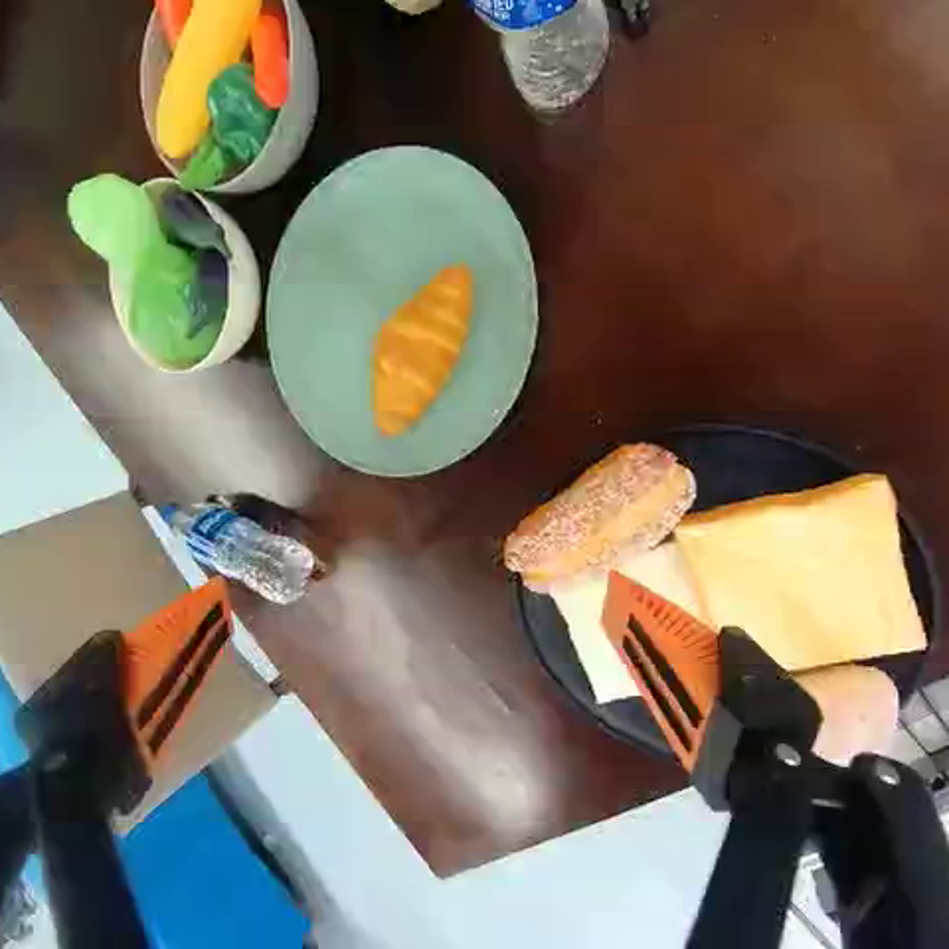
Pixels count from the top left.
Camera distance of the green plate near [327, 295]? 42.4 cm
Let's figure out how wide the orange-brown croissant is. 6.6 cm
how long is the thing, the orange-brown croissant 13.0 cm
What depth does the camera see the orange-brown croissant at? 36.0 cm
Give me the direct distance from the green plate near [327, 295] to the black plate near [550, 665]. 37.3 cm
